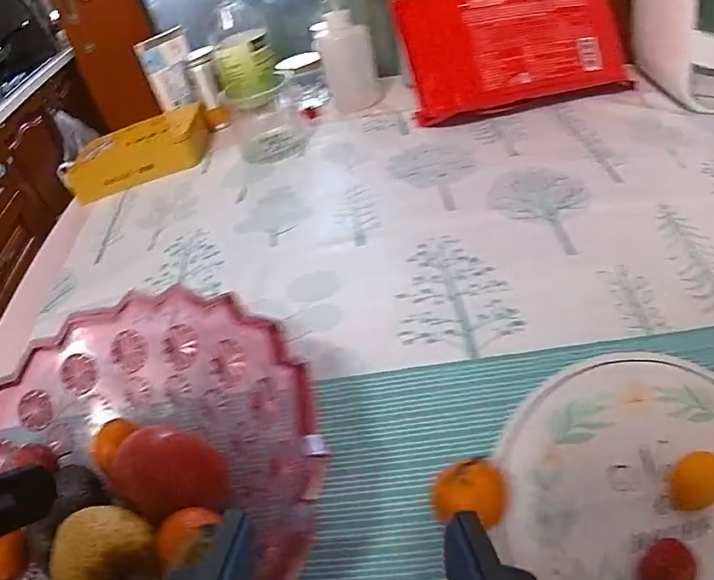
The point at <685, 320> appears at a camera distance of 12.6 in.
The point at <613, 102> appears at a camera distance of 22.1 in.
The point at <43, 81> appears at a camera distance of 61.3 in.
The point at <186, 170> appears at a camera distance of 23.9 in.
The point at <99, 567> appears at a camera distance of 7.5 in.
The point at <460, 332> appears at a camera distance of 13.7 in.
